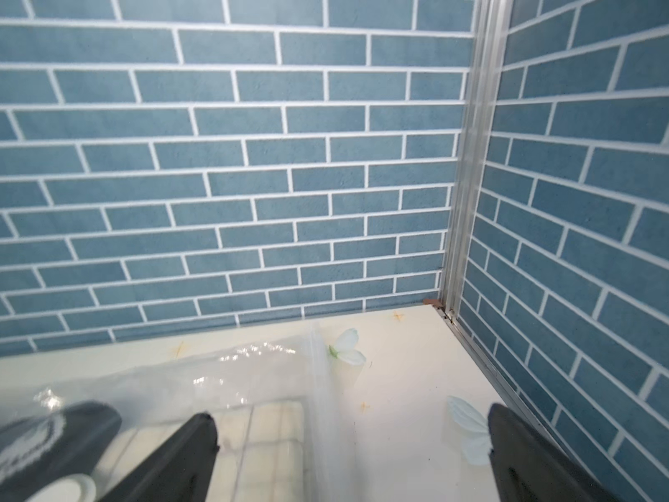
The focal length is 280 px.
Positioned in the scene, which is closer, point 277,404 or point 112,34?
point 277,404

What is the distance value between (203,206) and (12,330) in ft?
1.287

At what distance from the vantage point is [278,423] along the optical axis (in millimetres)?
299

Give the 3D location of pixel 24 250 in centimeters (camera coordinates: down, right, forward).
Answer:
(0.0, -47.9, 45.4)

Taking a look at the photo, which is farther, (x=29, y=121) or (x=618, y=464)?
(x=29, y=121)

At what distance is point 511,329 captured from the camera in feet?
1.419

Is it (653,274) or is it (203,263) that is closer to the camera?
(653,274)

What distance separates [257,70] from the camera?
395 millimetres

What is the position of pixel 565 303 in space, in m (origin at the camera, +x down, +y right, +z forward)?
(0.061, 0.286, 0.337)

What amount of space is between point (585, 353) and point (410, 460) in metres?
0.234

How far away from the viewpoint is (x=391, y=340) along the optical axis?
1.527ft

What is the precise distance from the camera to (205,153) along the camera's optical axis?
0.429m

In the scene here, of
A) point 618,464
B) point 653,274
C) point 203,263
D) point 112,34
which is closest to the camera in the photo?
point 653,274

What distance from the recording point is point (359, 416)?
0.350 meters

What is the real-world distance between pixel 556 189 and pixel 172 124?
519 mm

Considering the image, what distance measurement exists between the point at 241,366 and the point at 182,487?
378 millimetres

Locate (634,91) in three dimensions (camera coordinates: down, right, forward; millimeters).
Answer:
(-139, 280, 257)

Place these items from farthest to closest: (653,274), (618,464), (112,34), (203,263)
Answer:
(203,263), (112,34), (618,464), (653,274)

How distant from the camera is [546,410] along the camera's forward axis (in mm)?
373

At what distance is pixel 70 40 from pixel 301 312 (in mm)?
481

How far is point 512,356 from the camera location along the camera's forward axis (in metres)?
0.434

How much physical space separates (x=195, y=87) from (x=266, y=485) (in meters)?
0.449

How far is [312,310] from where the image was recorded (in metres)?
0.550
